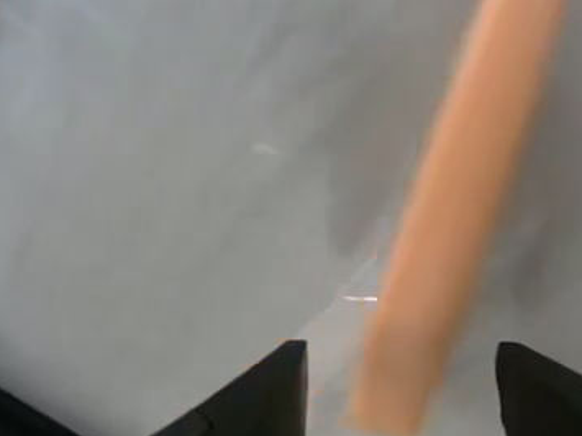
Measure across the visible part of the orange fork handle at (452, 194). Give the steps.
Real size: about 1.8 cm
Opposite edges: (413, 181), (500, 211)
Apparent size = sqrt((500 - 413)^2 + (211 - 181)^2) = 92 px
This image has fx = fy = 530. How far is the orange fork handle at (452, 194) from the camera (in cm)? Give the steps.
Depth = focal length * real size / apparent size = 530 * 1.8 / 92 = 10.4 cm
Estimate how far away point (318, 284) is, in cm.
12.6
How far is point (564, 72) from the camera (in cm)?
9.0
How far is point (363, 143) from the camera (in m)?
0.10
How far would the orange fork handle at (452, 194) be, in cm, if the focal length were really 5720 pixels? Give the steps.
Depth = focal length * real size / apparent size = 5720 * 1.8 / 92 = 111.9 cm
